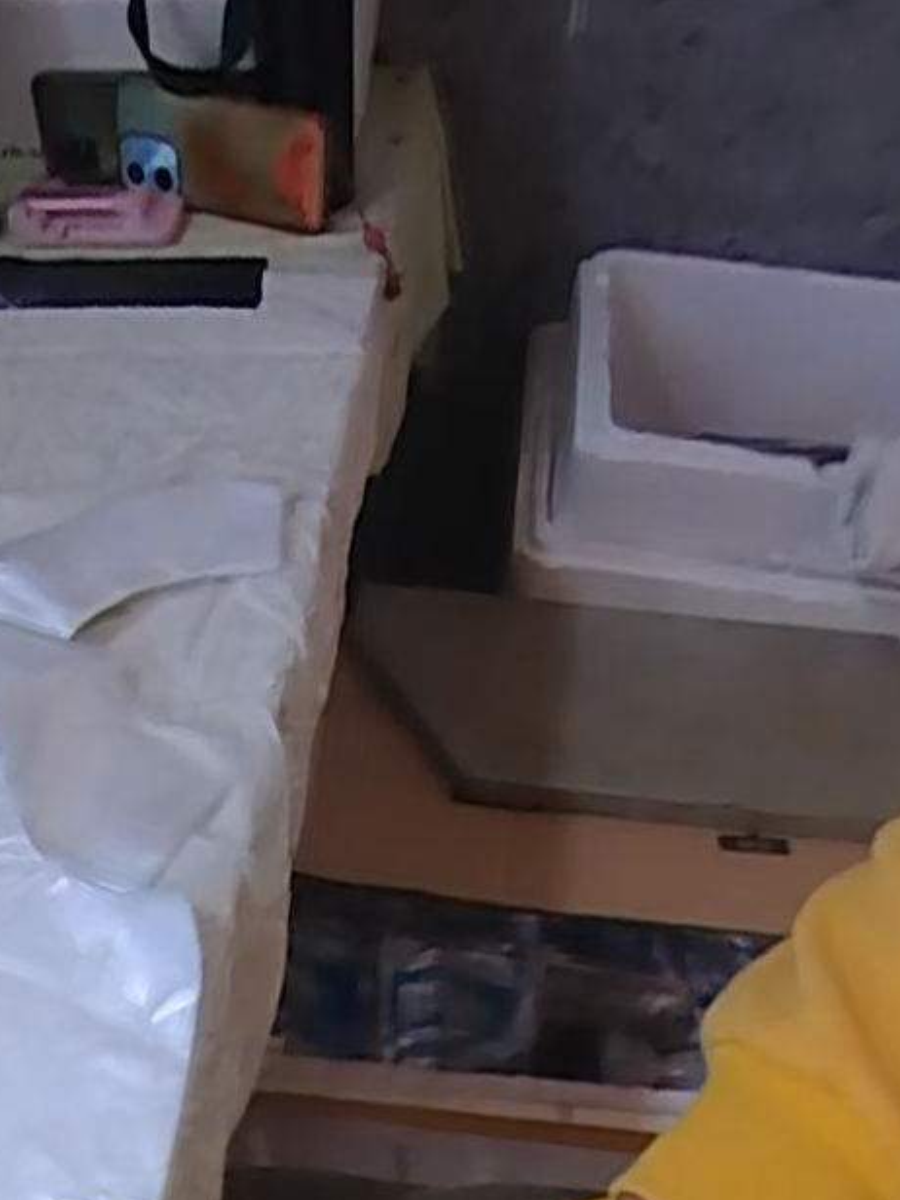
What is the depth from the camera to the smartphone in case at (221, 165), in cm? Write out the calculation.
Edges: (119, 133), (326, 178)
True size parallel to the image plane ≈ 14.0 cm
Size in the image = √((326 − 119)² + (178 − 133)²) = 212 px
Focal length ≈ 1320 px
Distance = focal length × true size ÷ size in the image = 1320 × 14.0 ÷ 212 = 87.2 cm
